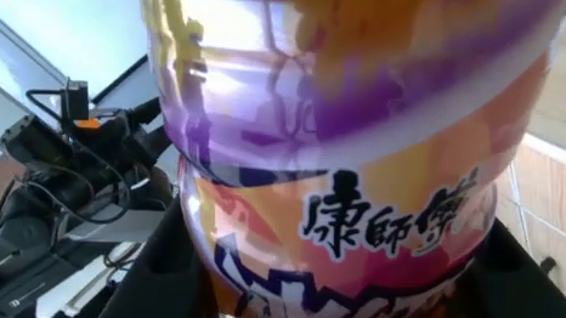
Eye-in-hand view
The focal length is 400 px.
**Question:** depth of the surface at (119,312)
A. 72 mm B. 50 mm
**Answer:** A

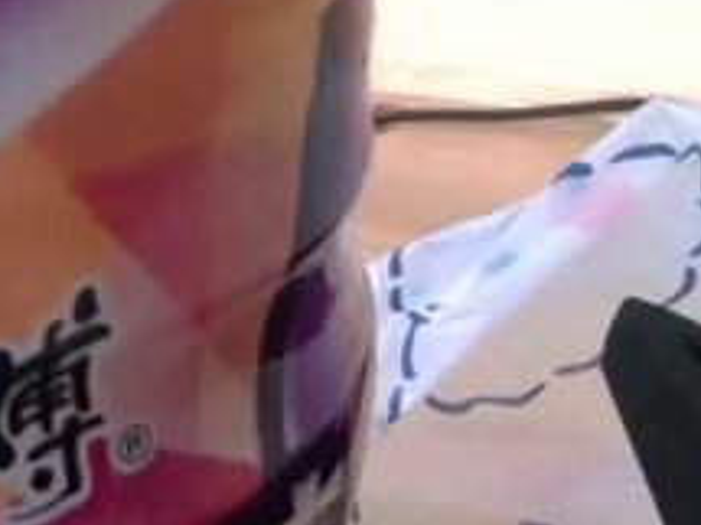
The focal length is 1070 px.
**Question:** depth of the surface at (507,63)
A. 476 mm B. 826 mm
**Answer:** A

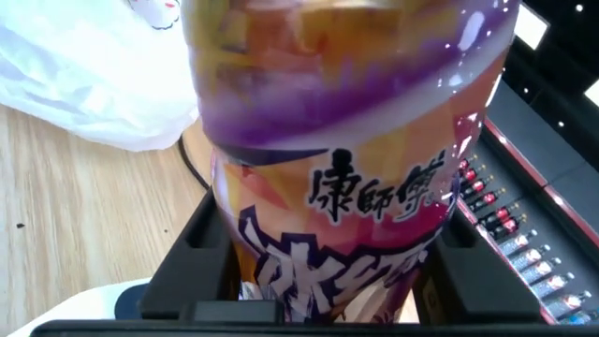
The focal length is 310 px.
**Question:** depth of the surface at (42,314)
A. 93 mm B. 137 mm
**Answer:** B

